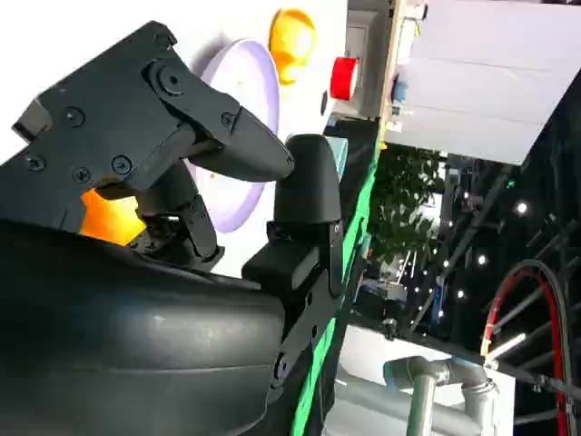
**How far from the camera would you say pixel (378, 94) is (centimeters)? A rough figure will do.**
249 centimeters

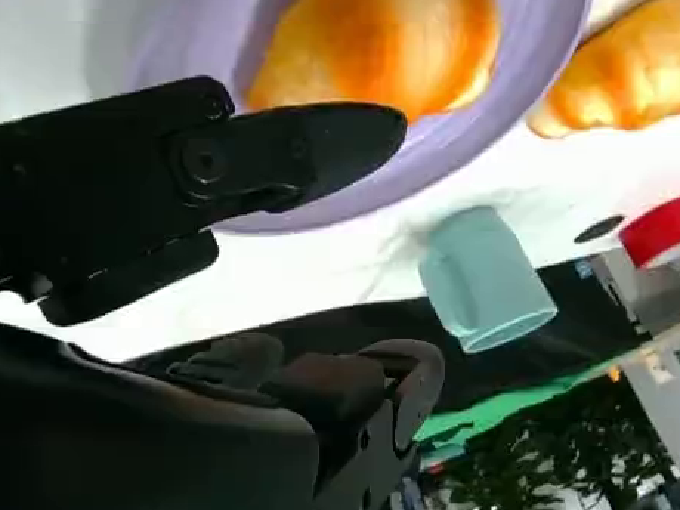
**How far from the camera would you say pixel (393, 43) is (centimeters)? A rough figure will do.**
20 centimeters

